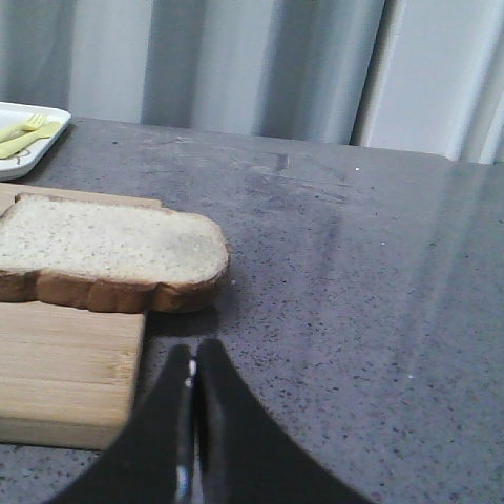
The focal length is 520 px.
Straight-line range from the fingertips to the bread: 18.2cm.
